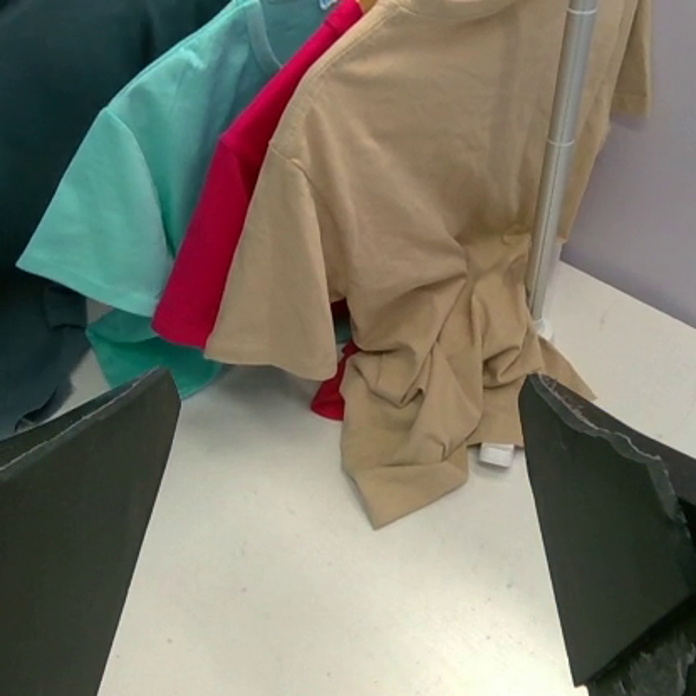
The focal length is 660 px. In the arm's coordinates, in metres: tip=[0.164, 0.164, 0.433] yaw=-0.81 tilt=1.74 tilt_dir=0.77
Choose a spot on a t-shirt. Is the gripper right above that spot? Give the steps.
T-shirt: pixel (108, 238)
Going straight down, the gripper lands: below the image
Offset right in the image ≈ -0.192 m
Offset up in the image ≈ 0.309 m
Image right, in the arm's axes = (cos(yaw), sin(yaw)) = (cos(-0.81), sin(-0.81)) = (0.689, -0.724)
Image up, in the arm's axes = (-sin(yaw), cos(yaw)) = (0.724, 0.689)
Move = offset right × image right + offset up × image up = -0.192 × (0.689, -0.724) + 0.309 × (0.724, 0.689) = (0.091, 0.352) m
Target = tip + move = (0.164, 0.164) + (0.091, 0.352) = (0.255, 0.516) m
Length of the move = √(0.091² + 0.352²) = 0.364 m
Lined up (within 0.02 m)? 0.364 ≥ 0.02, so no
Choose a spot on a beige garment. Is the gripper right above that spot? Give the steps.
Beige garment: pixel (394, 200)
Going straight down, the gripper lands: below the image
Offset right in the image ≈ 0.027 m
Offset up in the image ≈ 0.383 m
Image right, in the arm's axes = (cos(yaw), sin(yaw)) = (cos(-0.81), sin(-0.81)) = (0.689, -0.724)
Image up, in the arm's axes = (-sin(yaw), cos(yaw)) = (0.724, 0.689)
Move = offset right × image right + offset up × image up = 0.027 × (0.689, -0.724) + 0.383 × (0.724, 0.689) = (0.296, 0.244) m
Target = tip + move = (0.164, 0.164) + (0.296, 0.244) = (0.460, 0.408) m
Length of the move = √(0.296² + 0.244²) = 0.384 m
Lined up (within 0.02 m)? 0.384 ≥ 0.02, so no
